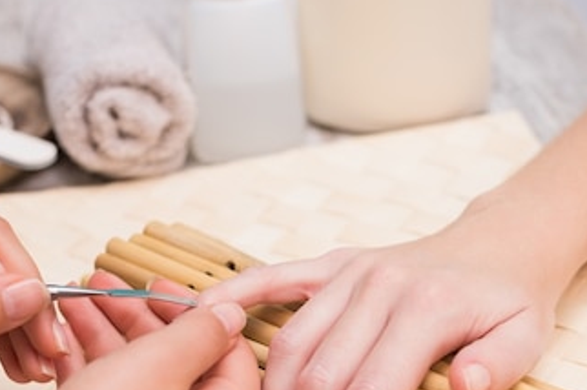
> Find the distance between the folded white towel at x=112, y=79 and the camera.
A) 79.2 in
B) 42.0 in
B)
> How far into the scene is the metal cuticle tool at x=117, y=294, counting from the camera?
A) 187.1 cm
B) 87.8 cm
B)
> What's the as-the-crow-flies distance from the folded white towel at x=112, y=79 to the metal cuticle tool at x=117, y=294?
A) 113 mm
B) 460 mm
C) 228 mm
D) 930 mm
C)
